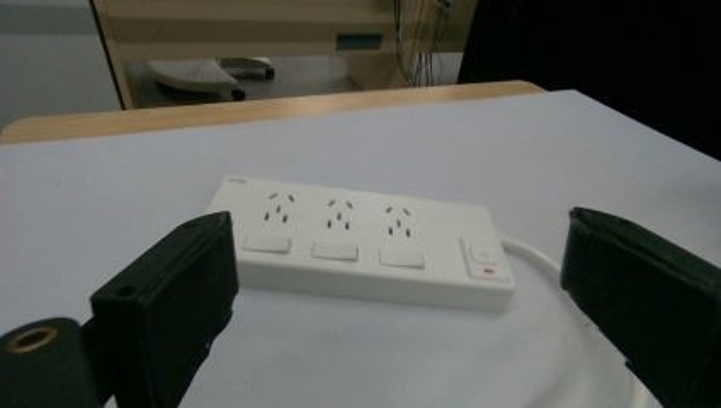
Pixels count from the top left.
Prompt: Work out how far the spot at pixel 249,24 is from the camera's viewpoint.
[a] 598mm
[b] 1322mm
[c] 889mm
Response: b

Prompt: Work out how far the spot at pixel 529,97 is from the camera's viewpoint.
[a] 930mm
[b] 241mm
[c] 378mm
[d] 593mm
Response: d

Prompt: Work out how far the spot at pixel 50,60 is from the camera's viewpoint.
[a] 2872mm
[b] 1078mm
[c] 1759mm
Response: b

Prompt: Work out how far the spot at pixel 667,150 is from the camera's viewpoint.
[a] 508mm
[b] 214mm
[c] 330mm
Response: a

